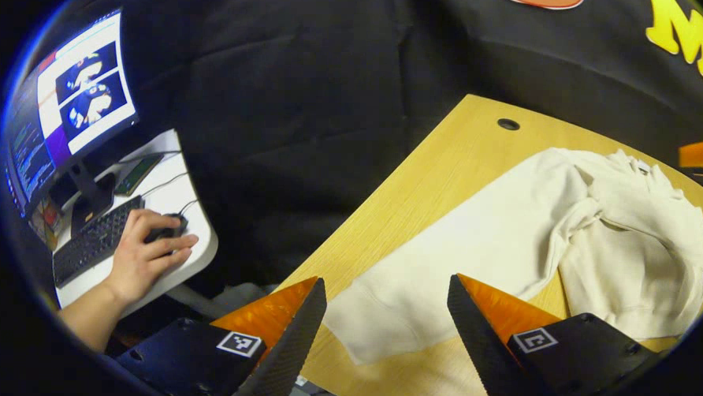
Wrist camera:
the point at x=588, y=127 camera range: 388 millimetres.
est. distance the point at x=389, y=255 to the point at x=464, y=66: 590 millimetres.
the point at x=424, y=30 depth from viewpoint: 512 millimetres.
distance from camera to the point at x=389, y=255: 245 millimetres.
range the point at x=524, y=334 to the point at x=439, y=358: 151 millimetres.
